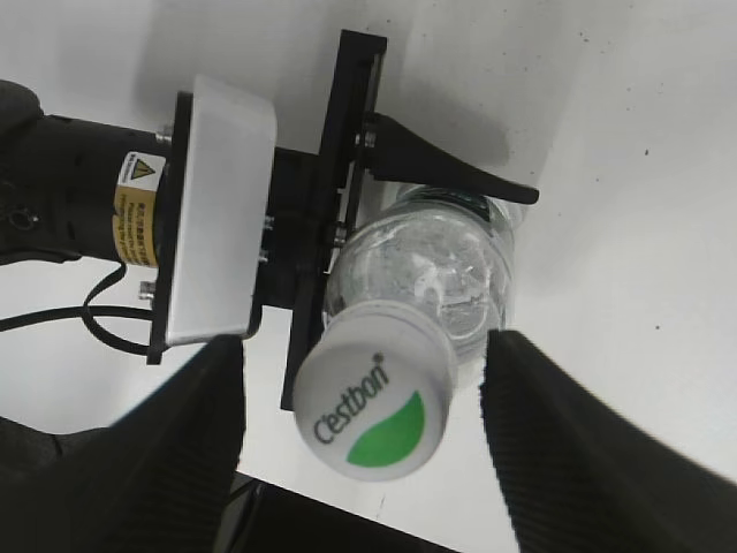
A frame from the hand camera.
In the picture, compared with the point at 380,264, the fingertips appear lower.
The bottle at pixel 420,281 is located 4 cm from the end effector's fingertips.
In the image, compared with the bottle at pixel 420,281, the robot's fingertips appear lower.
